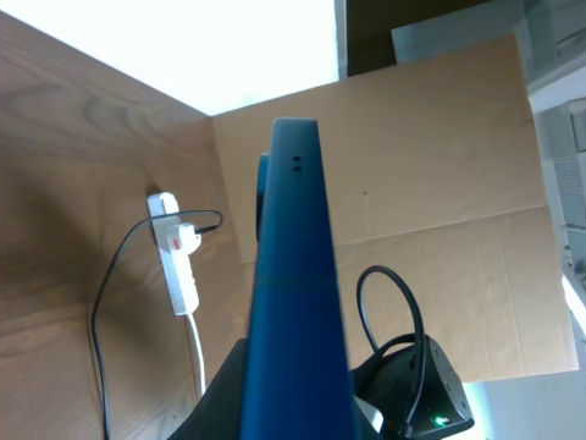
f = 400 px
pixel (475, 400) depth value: 3340 mm.
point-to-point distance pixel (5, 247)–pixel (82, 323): 124 mm.
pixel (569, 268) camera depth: 3099 mm.
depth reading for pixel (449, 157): 930 mm.
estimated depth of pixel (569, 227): 3009 mm.
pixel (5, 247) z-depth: 362 mm.
